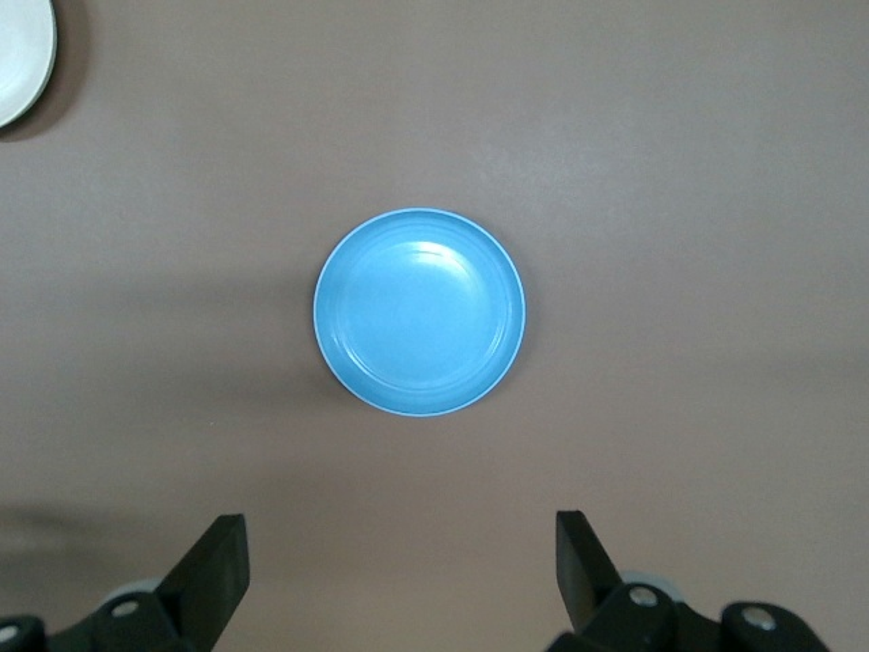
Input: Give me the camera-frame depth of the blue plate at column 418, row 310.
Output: 50.8 cm
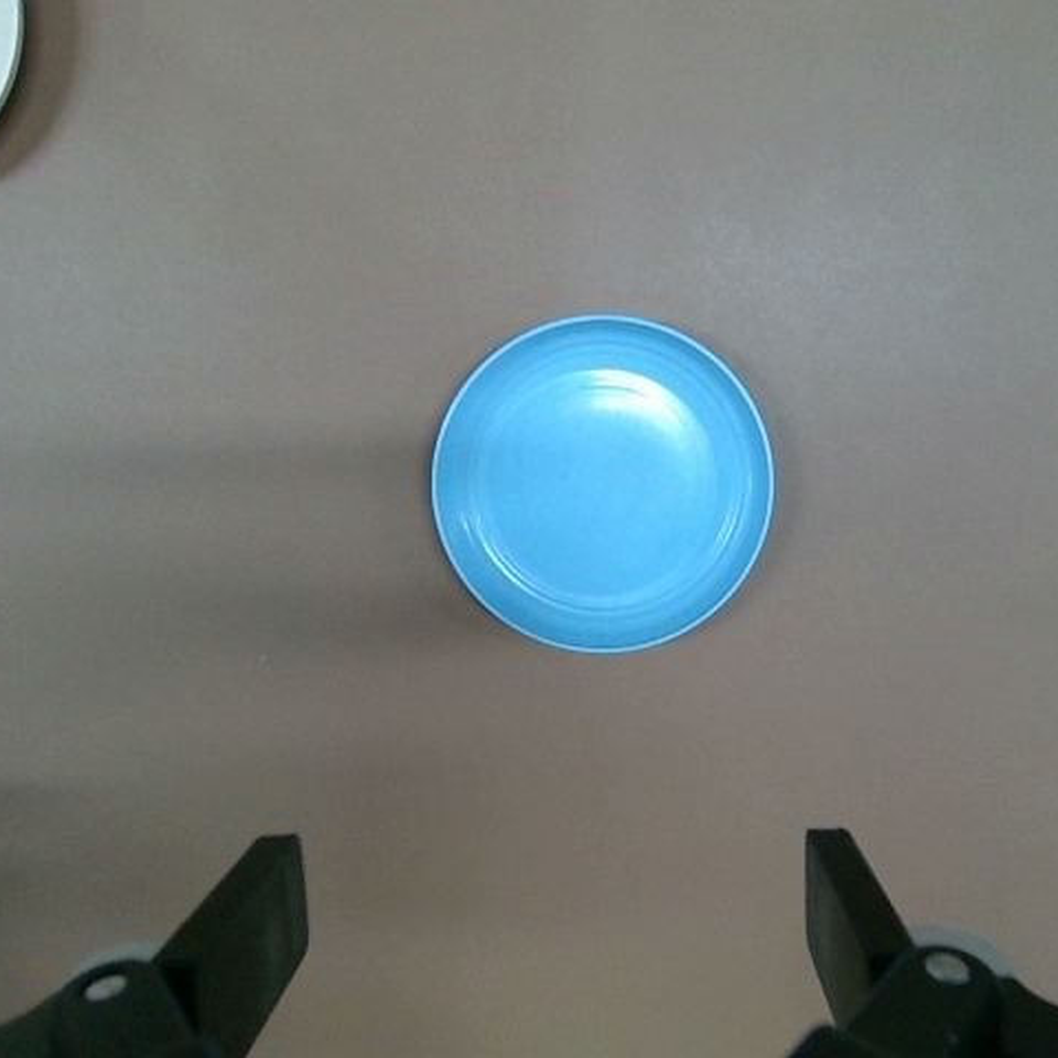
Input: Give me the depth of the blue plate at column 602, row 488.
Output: 51.1 cm
